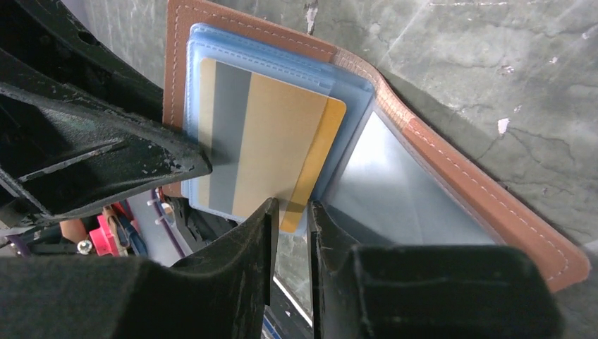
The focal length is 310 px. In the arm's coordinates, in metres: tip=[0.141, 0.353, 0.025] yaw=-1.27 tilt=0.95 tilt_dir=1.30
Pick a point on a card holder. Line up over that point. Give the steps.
Card holder: at (513, 226)
Where the gripper would land: (292, 206)
Gap right in the image ≈ 0.086 m
Gap up in the image ≈ 0.028 m, after correcting for the viewing angle (in raw pixels, the point is below the landing spot)
Image right, in the arm's axes = (cos(yaw), sin(yaw)) = (cos(-1.27), sin(-1.27)) = (0.296, -0.955)
Image up, in the arm's axes = (-sin(yaw), cos(yaw)) = (0.955, 0.296)
Move = gap right × image right + gap up × image up = 0.086 × (0.296, -0.955) + 0.028 × (0.955, 0.296) = (0.052, -0.074) m
Goal = tip + move = (0.141, 0.353) + (0.052, -0.074) = (0.193, 0.279) m
Distance to move = √(0.052² + (-0.074)²) = 0.090 m
Lined up before the move (within 0.02 m)? 0.090 ≥ 0.02, so no
